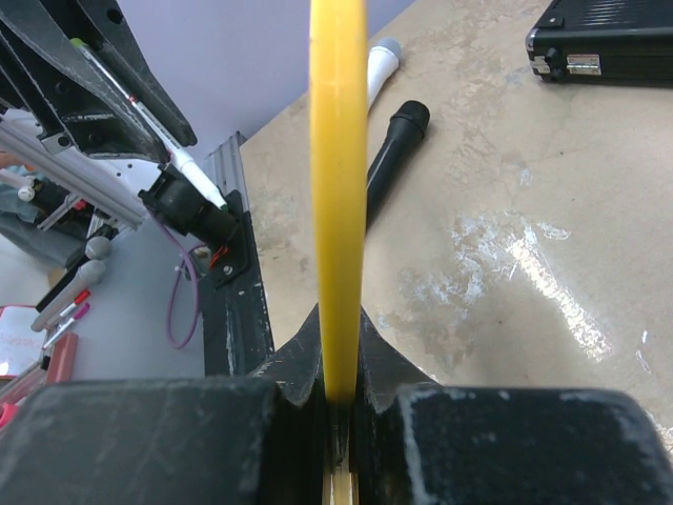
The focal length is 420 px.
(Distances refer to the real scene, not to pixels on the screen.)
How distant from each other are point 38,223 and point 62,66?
5.756 ft

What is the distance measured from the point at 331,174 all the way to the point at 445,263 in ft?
1.255

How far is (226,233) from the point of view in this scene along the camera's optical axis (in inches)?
25.21

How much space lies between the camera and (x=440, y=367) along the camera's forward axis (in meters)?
0.372

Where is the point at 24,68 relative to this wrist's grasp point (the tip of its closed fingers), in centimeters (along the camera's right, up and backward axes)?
(-16.7, 11.8, -6.6)

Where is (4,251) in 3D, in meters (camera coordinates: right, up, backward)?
(-2.122, 0.045, -2.547)

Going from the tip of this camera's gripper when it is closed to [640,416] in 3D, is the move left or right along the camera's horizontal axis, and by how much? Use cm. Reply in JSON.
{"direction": "right", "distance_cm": 2.5}

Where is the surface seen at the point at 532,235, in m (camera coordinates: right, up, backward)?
(0.176, 0.023, -0.386)

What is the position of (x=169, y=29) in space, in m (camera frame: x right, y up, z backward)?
(-0.299, 0.392, -0.699)

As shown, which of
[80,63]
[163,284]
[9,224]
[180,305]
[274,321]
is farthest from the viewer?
[9,224]

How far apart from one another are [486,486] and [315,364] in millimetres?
63

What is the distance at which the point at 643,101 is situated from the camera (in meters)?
0.391

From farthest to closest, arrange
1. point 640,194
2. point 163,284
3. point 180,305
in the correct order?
1. point 163,284
2. point 180,305
3. point 640,194

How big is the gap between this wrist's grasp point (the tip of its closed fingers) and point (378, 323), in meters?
0.291

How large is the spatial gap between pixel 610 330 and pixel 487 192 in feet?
0.612

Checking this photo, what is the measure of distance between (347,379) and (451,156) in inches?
17.90

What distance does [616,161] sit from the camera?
1.234 feet

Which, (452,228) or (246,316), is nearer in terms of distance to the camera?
(452,228)

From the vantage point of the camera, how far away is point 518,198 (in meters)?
0.414

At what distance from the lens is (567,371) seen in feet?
1.030

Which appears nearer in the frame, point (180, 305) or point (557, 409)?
point (557, 409)

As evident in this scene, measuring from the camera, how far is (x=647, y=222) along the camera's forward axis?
13.20 inches

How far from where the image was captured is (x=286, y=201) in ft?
2.115

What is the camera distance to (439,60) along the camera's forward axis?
60.3 cm

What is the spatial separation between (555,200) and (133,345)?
0.651m

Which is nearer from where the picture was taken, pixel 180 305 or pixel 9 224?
pixel 180 305

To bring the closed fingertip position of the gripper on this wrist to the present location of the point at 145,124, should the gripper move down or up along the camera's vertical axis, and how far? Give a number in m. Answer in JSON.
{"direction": "up", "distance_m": 0.086}
